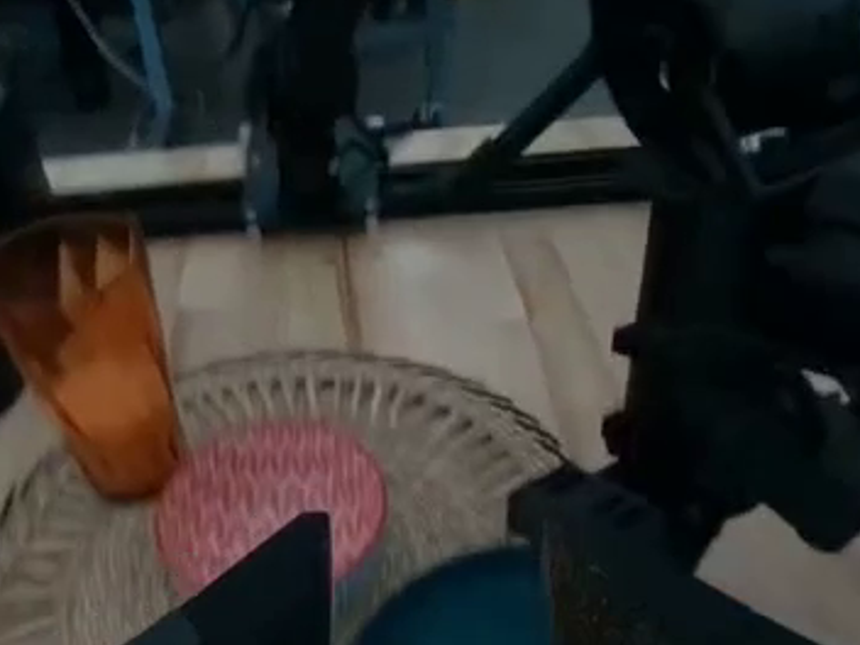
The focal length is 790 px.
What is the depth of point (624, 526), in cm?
30.7
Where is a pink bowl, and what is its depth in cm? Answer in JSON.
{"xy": [284, 470], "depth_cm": 42.9}
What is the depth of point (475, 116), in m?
2.836
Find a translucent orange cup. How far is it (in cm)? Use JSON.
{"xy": [94, 360], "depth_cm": 41.4}
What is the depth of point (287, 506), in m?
0.411
